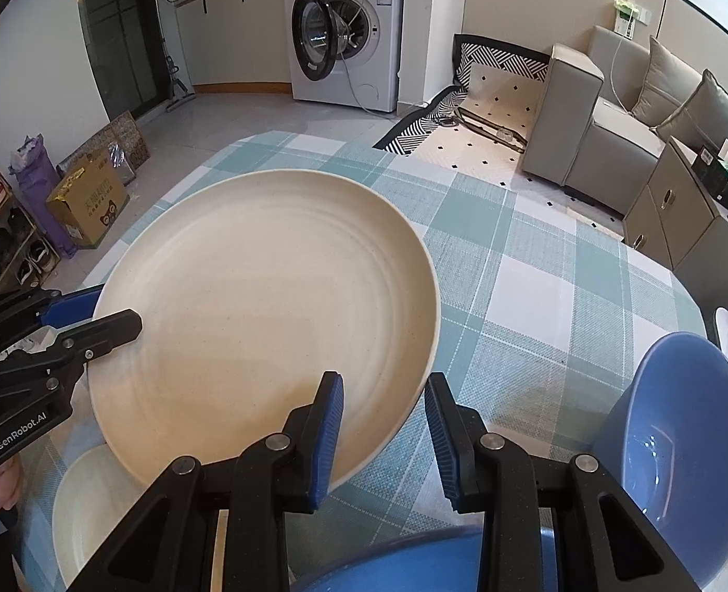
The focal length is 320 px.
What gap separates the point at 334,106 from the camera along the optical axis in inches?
59.31

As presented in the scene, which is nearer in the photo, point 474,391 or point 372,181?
point 474,391

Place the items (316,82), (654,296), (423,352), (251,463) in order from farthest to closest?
(316,82) → (654,296) → (423,352) → (251,463)

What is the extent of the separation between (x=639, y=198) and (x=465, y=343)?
97.4cm

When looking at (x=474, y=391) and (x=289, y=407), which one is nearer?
(x=289, y=407)

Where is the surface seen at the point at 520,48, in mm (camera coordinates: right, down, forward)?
(816, -1354, 1177)

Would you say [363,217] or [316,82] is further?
[316,82]

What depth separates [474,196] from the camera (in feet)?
1.052

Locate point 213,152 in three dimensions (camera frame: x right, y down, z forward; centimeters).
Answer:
(-73.0, -68.8, 130.2)

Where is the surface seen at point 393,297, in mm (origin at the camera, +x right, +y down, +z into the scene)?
(14, 1, 157)

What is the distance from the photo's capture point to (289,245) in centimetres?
18.4

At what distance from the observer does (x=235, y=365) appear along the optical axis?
154 millimetres

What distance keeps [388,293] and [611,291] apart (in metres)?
0.247

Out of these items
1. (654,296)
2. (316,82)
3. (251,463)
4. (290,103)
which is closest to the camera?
(251,463)

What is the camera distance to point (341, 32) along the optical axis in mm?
971

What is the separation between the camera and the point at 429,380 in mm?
112

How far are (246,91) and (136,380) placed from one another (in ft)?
7.579

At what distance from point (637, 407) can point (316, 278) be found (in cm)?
22.7

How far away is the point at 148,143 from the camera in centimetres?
150.6

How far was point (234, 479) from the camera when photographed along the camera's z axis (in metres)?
0.061

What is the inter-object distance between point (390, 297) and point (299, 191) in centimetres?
9.1

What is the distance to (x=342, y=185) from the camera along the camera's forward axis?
0.591 feet

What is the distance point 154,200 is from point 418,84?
129.7 cm
